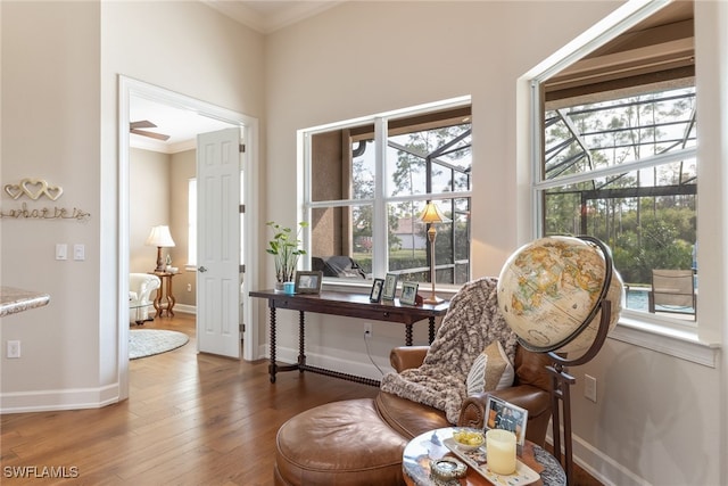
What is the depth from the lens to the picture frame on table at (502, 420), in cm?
131.8
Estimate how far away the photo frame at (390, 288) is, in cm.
305.1
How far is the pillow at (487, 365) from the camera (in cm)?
189.0
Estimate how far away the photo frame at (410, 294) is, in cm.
284.2
